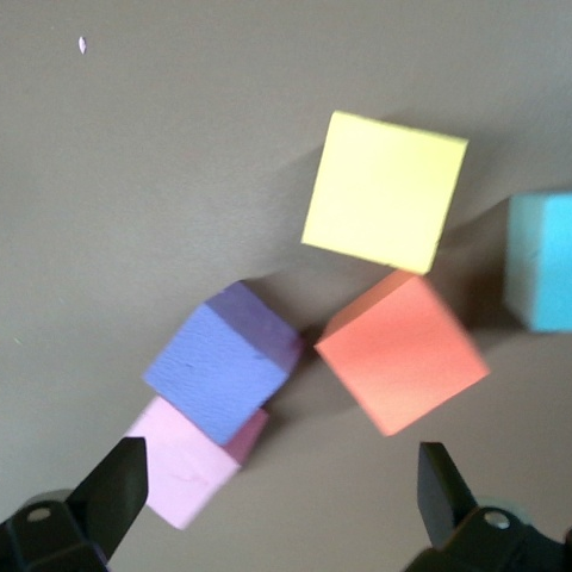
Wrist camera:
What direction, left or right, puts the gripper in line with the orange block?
right
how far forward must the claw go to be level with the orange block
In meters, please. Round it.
0.06
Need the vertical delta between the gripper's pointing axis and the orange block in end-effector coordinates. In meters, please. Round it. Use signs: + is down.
-0.03
